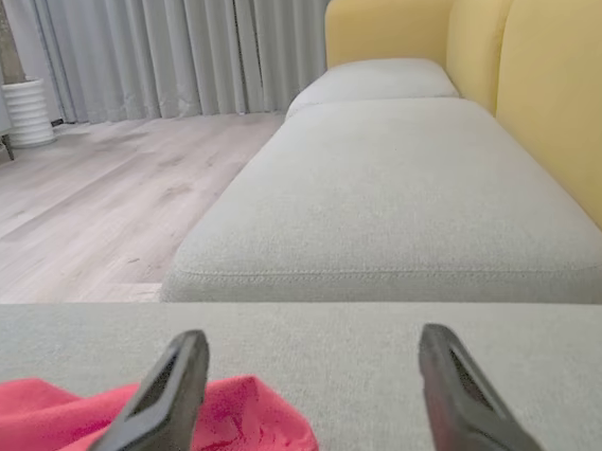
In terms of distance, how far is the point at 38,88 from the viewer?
321.5cm

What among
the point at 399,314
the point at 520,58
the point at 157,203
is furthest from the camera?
the point at 157,203

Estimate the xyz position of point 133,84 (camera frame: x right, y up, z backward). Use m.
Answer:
(-1.172, 0.974, -3.845)

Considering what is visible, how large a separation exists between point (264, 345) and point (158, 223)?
149.4cm

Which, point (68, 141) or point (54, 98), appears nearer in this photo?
point (68, 141)

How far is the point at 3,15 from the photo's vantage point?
3117 millimetres

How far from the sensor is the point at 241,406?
229 mm

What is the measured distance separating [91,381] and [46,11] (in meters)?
4.049

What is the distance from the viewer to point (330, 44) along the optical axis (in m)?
2.987

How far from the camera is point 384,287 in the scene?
57.7 cm

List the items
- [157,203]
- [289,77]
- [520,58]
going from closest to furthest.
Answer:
[520,58] < [157,203] < [289,77]

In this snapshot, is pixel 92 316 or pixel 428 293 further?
pixel 428 293

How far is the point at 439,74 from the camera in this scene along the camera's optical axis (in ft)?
6.767

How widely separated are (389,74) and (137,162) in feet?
4.299

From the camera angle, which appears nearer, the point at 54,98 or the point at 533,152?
the point at 533,152

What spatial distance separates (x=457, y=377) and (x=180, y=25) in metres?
3.908

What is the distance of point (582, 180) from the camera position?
0.785 m

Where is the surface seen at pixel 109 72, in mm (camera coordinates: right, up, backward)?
(-1329, 1051, -3835)

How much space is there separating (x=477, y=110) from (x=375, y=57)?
1657 mm

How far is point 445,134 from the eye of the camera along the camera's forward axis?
1.037 meters

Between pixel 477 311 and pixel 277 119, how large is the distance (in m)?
3.137

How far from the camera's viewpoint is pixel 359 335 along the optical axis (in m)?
0.386

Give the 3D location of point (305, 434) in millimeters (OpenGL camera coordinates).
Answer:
(2, -93, -222)
